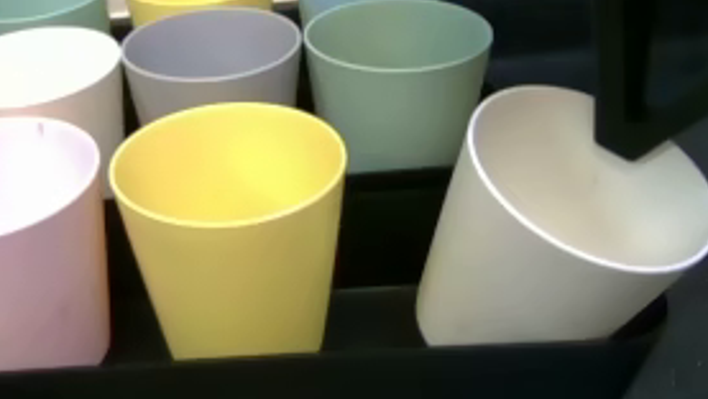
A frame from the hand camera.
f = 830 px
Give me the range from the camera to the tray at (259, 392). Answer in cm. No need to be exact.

27 centimetres

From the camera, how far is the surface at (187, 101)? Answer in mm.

328 millimetres

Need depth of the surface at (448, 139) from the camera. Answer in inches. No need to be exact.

14 inches

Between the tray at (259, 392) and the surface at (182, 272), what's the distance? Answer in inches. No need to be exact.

2 inches

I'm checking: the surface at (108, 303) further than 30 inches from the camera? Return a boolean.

False

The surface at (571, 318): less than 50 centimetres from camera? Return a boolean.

True

